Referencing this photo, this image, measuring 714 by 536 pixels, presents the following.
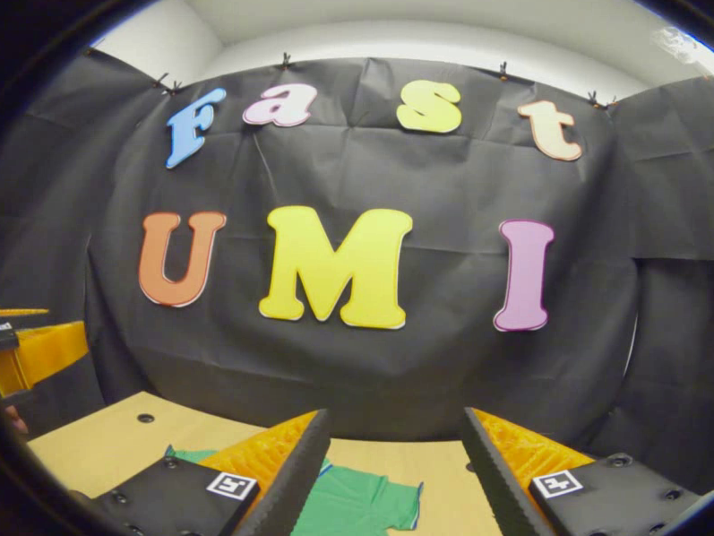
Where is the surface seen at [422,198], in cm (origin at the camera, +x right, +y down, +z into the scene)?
(15.8, -19.8, 68.4)

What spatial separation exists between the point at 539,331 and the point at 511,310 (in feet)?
0.359

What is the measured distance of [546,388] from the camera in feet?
1.895

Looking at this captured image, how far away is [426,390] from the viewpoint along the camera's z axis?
621 millimetres

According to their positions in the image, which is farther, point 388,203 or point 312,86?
point 312,86

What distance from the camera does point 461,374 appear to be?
0.616 meters

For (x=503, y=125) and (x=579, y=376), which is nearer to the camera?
(x=579, y=376)

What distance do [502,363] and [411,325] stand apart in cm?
25.9

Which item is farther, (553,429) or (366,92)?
(366,92)

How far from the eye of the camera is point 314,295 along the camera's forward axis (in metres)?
0.668

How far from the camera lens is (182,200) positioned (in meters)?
0.729

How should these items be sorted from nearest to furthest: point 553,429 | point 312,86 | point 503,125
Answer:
point 553,429 < point 503,125 < point 312,86

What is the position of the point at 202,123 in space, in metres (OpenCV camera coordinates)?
(-0.563, -0.587, 0.788)

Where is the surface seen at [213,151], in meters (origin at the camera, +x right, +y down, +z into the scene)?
(-0.455, -0.412, 0.749)

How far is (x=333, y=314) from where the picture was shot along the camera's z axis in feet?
2.172

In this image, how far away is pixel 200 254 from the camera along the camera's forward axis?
70.0cm

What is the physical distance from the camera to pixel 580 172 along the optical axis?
62.8cm

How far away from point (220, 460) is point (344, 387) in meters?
0.610

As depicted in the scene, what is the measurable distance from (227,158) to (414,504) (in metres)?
1.065

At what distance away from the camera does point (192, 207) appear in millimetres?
724

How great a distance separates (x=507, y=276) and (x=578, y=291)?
0.744ft

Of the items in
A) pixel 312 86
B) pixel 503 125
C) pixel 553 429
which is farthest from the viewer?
pixel 312 86

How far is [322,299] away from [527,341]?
520 millimetres
